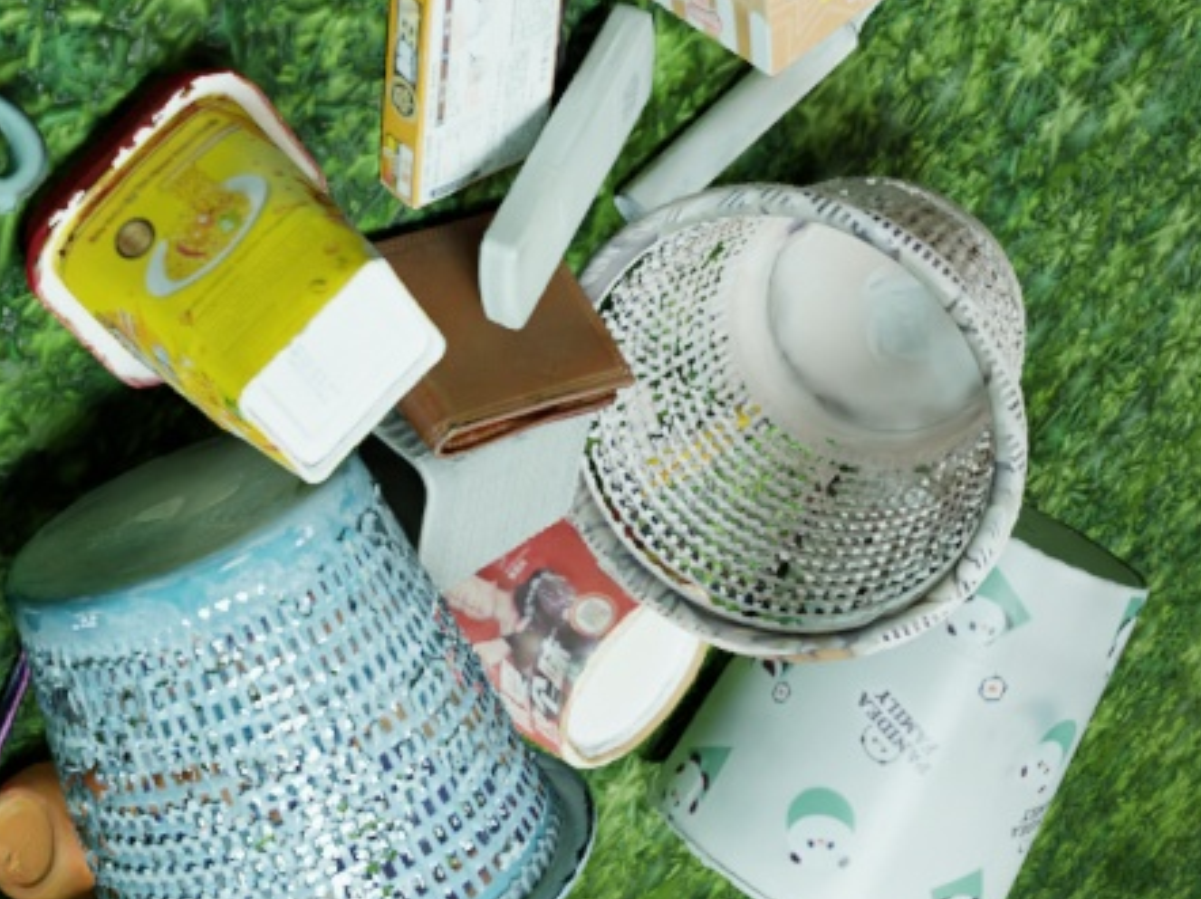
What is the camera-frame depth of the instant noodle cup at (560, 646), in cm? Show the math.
Edge pixels: (477, 569), (657, 731)
Real size parallel to the image plane: about 12.2 cm
Size in the image = sqrt((657 - 477)^2 + (731 - 569)^2) = 242 px
Focal length: about 2490 px
Depth = focal length * real size / size in the image = 2490 * 12.2 / 242 = 125.5 cm
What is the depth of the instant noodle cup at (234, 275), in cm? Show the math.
Edge pixels: (94, 135), (373, 427)
Real size parallel to the image plane: about 15.2 cm
Size in the image = sqrt((373 - 94)^2 + (427 - 135)^2) = 404 px
Depth = focal length * real size / size in the image = 2490 * 15.2 / 404 = 93.7 cm
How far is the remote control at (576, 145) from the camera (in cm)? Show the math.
Edge pixels: (650, 12), (484, 313)
Real size parallel to the image plane: about 14.8 cm
Size in the image = sqrt((650 - 484)^2 + (313 - 12)^2) = 344 px
Depth = focal length * real size / size in the image = 2490 * 14.8 / 344 = 107.1 cm
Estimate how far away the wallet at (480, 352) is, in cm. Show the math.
Edge pixels: (397, 415), (617, 347)
Real size parallel to the image plane: about 10.0 cm
Size in the image = sqrt((617 - 397)^2 + (415 - 347)^2) = 230 px
Depth = focal length * real size / size in the image = 2490 * 10.0 / 230 = 108.3 cm
